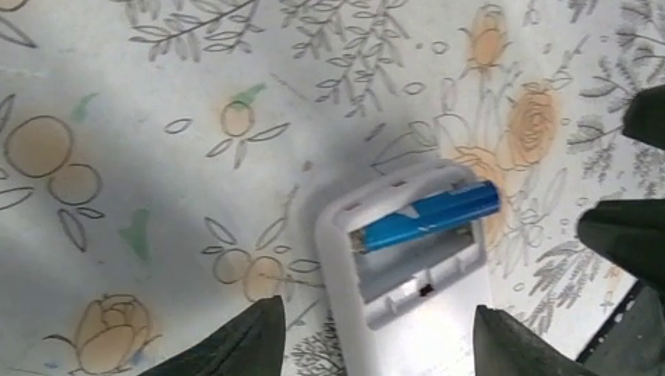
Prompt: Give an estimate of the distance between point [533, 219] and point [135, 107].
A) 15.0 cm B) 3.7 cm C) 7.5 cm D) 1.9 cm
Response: A

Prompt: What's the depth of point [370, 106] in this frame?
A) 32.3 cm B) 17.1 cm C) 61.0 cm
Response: B

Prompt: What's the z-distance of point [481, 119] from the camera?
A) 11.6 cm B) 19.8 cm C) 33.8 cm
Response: B

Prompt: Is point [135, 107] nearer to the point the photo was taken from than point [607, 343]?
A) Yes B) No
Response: A

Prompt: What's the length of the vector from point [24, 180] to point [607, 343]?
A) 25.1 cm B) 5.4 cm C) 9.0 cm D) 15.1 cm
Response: A

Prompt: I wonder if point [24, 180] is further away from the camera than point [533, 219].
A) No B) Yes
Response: A

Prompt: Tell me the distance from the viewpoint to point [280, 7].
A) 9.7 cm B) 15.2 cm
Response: B

